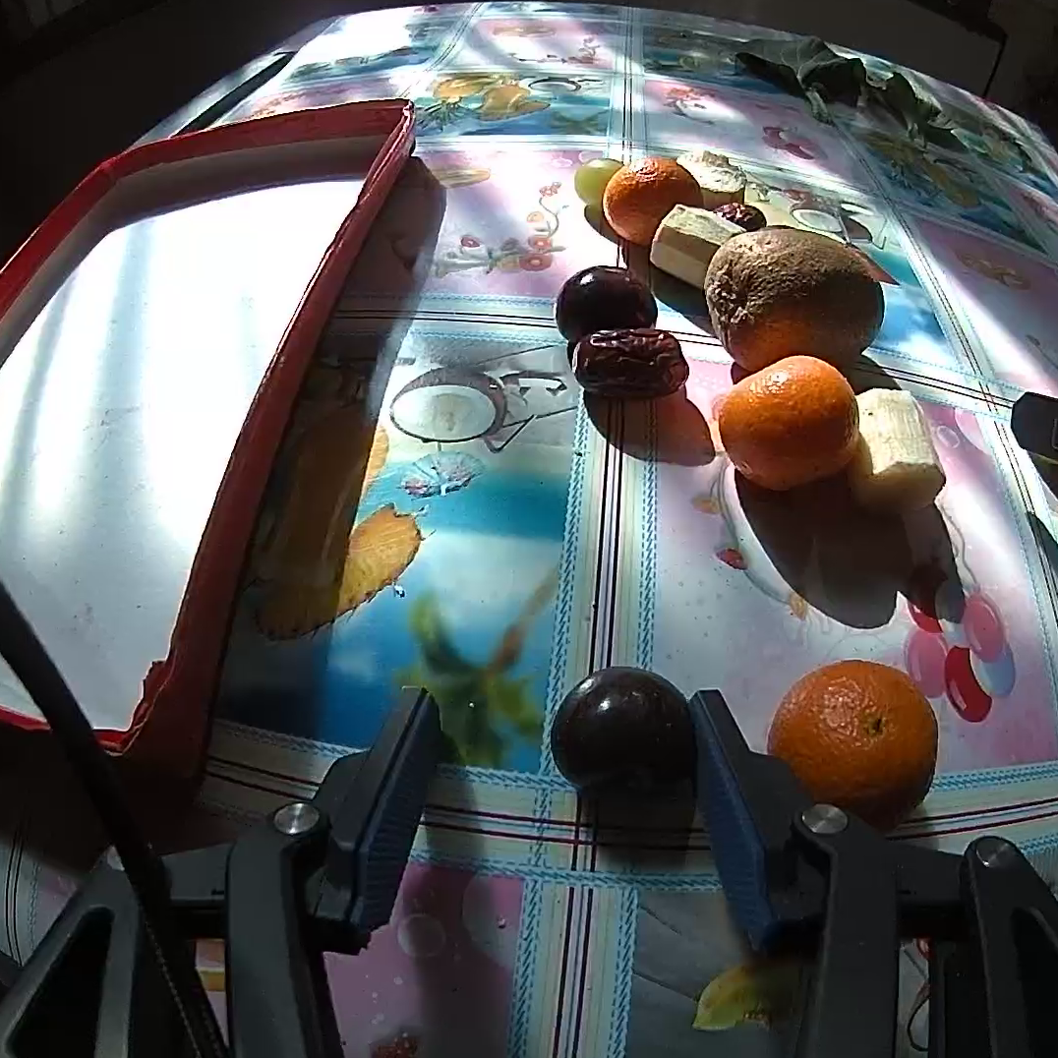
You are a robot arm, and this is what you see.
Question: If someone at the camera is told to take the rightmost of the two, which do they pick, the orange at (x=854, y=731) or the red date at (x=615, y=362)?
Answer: the orange

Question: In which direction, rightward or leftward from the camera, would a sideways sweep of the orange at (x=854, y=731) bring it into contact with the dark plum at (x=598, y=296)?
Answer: leftward

